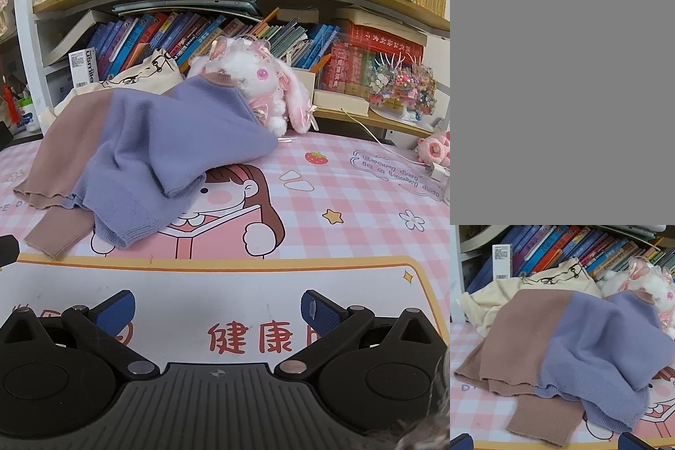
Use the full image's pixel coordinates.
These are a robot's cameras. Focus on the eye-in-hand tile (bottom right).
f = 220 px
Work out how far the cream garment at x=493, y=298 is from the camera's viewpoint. Roughly 47.2 cm.
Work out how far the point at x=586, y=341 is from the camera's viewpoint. Roughly 34.9 cm.
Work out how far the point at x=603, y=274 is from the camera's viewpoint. Roughly 55.4 cm.
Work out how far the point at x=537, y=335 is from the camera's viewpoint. Roughly 36.1 cm.
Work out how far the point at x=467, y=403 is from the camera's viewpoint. Roughly 27.7 cm.
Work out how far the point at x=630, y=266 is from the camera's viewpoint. Roughly 45.4 cm.
